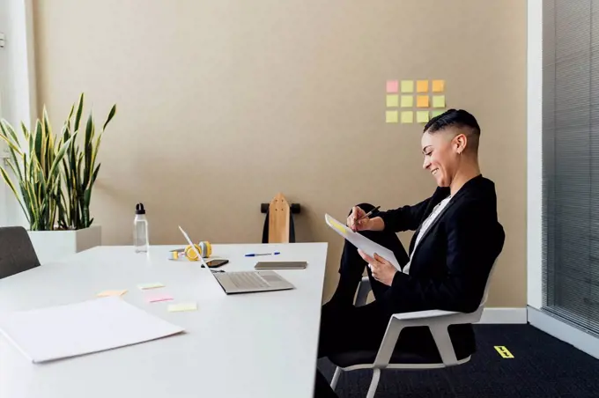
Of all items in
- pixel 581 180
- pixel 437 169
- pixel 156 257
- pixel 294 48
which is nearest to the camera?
pixel 437 169

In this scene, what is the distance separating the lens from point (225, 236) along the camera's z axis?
3.66 meters

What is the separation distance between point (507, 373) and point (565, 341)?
70 centimetres

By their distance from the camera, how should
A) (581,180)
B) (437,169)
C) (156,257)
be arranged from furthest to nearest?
(581,180)
(156,257)
(437,169)

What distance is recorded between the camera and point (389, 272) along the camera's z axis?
159 centimetres

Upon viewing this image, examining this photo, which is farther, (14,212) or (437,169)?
(14,212)

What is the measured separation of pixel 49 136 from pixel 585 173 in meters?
3.15

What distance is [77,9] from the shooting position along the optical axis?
142 inches

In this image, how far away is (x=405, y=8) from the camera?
3.55 meters

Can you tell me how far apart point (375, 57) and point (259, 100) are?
2.76 feet

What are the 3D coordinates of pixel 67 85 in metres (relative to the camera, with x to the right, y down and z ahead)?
(-1.60, -0.78, 3.64)

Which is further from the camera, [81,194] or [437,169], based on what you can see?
[81,194]

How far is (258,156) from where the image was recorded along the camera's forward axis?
362cm

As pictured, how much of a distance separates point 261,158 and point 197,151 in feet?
1.45

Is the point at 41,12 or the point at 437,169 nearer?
the point at 437,169

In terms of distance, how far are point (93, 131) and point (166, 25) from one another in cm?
89

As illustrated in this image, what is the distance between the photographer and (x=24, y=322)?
3.80 feet

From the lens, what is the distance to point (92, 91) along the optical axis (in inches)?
143

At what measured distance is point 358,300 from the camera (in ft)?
6.75

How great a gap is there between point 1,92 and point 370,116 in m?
2.50

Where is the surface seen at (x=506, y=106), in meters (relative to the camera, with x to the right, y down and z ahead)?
(1.40, -0.63, 3.55)

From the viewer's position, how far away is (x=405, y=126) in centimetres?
359

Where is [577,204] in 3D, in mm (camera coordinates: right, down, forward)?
(1625, 33, 3082)
